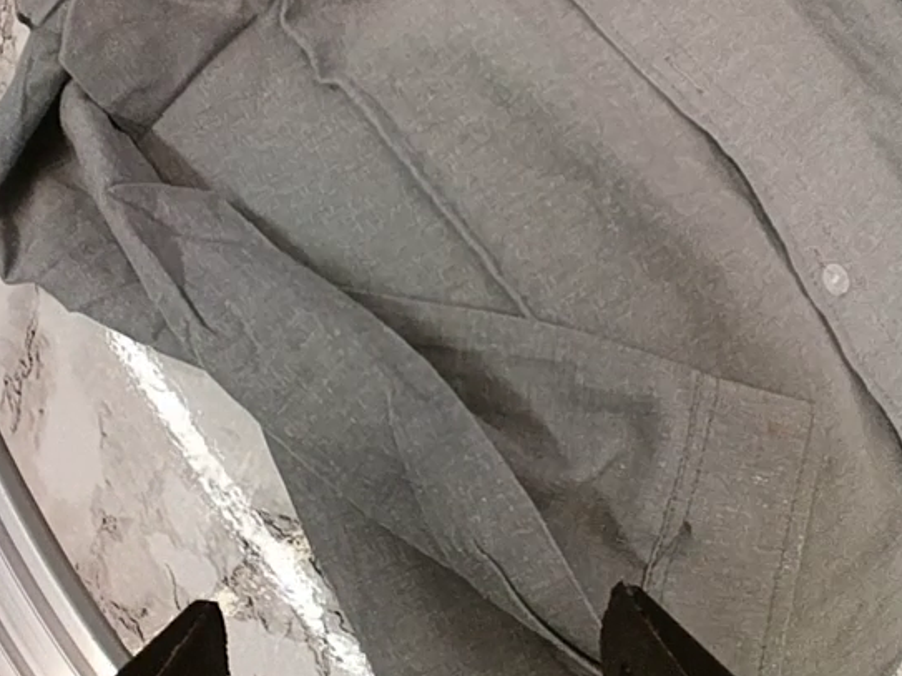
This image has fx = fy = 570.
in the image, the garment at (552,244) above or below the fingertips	above
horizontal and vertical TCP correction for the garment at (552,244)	right: 4.6 cm and up: 3.9 cm
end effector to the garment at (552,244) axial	10.7 cm
